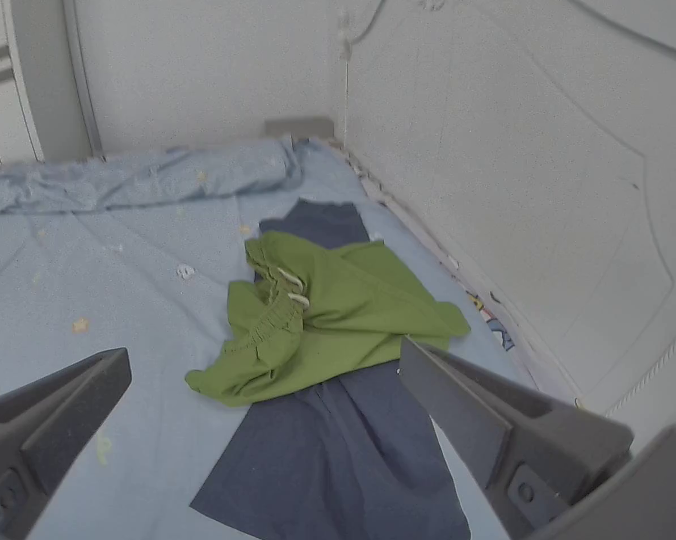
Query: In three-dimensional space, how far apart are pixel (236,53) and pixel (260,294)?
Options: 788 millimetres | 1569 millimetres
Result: 1569 millimetres
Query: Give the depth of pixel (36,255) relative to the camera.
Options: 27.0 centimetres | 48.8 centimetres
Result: 48.8 centimetres
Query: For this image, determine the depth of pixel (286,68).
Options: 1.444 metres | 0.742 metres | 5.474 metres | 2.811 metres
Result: 1.444 metres
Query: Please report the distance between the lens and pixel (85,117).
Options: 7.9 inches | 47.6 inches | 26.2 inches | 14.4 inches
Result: 47.6 inches
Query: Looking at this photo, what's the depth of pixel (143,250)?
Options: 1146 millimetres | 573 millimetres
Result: 573 millimetres
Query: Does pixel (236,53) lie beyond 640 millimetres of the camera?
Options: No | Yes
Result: Yes
